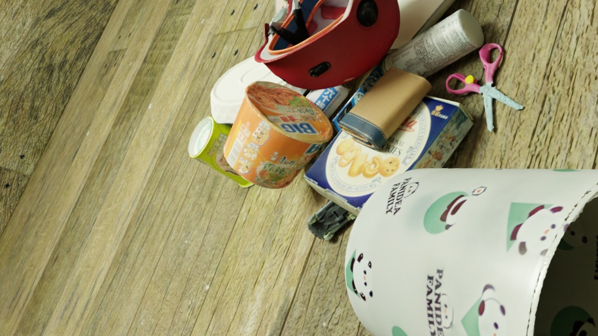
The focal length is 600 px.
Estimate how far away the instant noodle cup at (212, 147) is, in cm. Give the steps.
Edges: (188, 146), (253, 184)
Actual size parallel to the image plane ~ 13.9 cm
Size in pixels = sqrt((253 - 188)**2 + (184 - 146)**2) = 75 px
Distance from the camera = focal length * actual size / size in pixels = 600 * 13.9 / 75 = 111.2 cm
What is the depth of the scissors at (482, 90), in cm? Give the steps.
Edges: (479, 58), (523, 107)
Actual size parallel to the image plane ~ 8.5 cm
Size in pixels = sqrt((523 - 479)**2 + (107 - 58)**2) = 66 px
Distance from the camera = focal length * actual size / size in pixels = 600 * 8.5 / 66 = 77.3 cm
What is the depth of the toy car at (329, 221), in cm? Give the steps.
Edges: (313, 235), (344, 208)
Actual size parallel to the image plane ~ 5.9 cm
Size in pixels = sqrt((344 - 313)**2 + (235 - 208)**2) = 41 px
Distance from the camera = focal length * actual size / size in pixels = 600 * 5.9 / 41 = 86.3 cm
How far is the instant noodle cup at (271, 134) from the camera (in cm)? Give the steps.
Edges: (300, 94), (249, 181)
Actual size parallel to the image plane ~ 15.6 cm
Size in pixels = sqrt((300 - 249)**2 + (181 - 94)**2) = 101 px
Distance from the camera = focal length * actual size / size in pixels = 600 * 15.6 / 101 = 92.7 cm
